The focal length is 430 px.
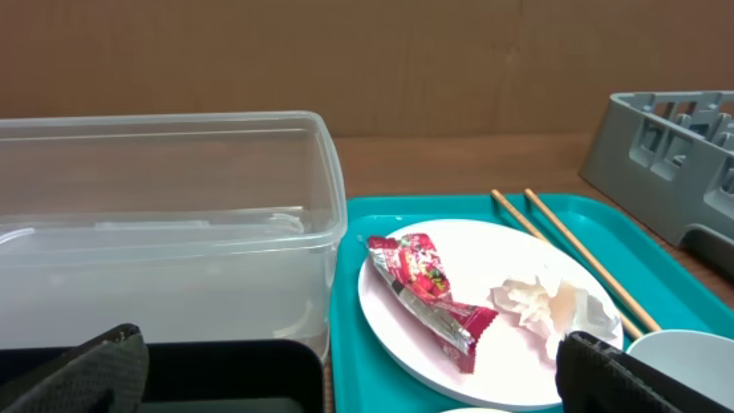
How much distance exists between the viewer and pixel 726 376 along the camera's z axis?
0.855 feet

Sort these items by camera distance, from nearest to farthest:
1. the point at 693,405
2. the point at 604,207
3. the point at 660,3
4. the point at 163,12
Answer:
the point at 693,405
the point at 604,207
the point at 163,12
the point at 660,3

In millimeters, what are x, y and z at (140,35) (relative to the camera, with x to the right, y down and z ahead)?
(-281, -212, 517)

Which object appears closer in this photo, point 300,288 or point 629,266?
point 300,288

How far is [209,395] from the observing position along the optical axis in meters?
0.257

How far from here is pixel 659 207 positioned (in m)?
0.448

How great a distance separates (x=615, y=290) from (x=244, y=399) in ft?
0.957

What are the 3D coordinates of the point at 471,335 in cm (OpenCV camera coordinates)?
(6.1, 7.6, 25.7)

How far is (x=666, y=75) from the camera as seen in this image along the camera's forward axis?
65.2 cm

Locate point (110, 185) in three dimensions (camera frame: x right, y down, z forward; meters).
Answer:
(-0.235, -0.019, 0.385)

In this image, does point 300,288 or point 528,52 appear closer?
point 300,288

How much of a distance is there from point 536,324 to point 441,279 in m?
0.075

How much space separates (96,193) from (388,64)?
38.2 centimetres

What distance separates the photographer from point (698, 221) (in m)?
0.407

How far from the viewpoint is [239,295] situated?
0.257 m

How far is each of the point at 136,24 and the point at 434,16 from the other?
1.225ft

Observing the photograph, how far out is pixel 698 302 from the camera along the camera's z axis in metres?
0.349

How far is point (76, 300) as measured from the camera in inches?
9.40

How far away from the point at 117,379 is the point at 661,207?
1.653 feet

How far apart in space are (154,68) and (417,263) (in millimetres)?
430

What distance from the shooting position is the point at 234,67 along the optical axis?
0.552 m

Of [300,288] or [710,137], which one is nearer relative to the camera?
[300,288]

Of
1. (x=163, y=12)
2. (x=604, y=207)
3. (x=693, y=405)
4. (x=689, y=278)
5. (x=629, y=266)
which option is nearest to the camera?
(x=693, y=405)
